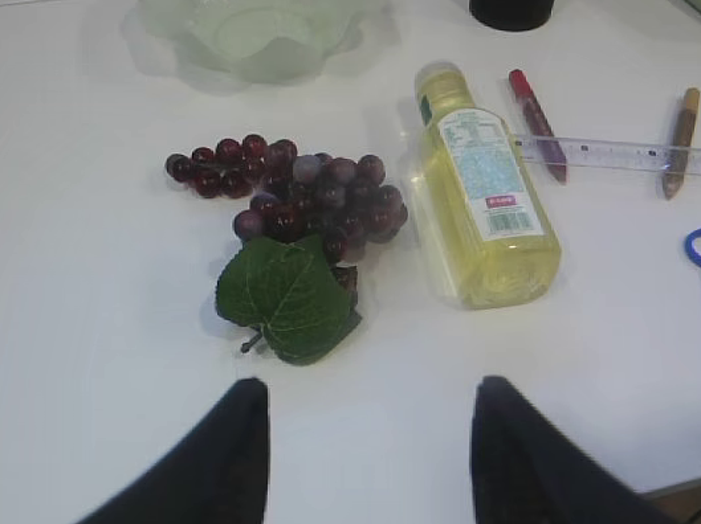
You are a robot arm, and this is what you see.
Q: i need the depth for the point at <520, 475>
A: 9.0 centimeters
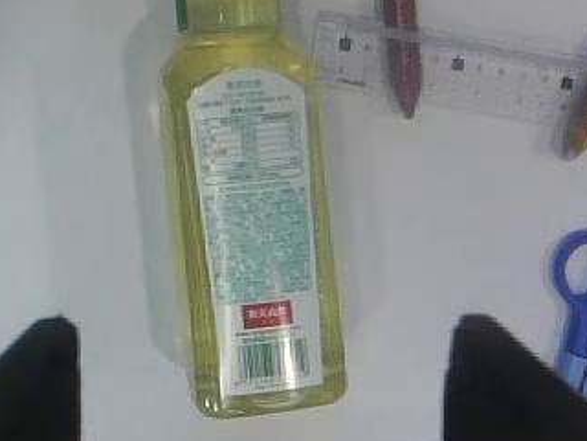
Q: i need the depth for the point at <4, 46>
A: 36.6 centimeters
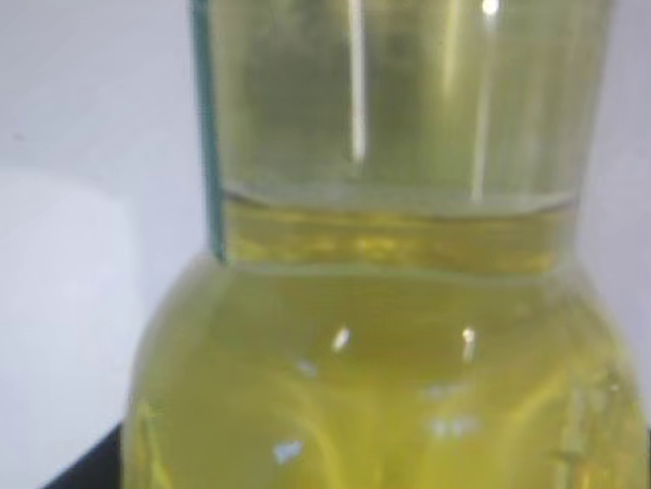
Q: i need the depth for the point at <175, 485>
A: 9.8 centimeters
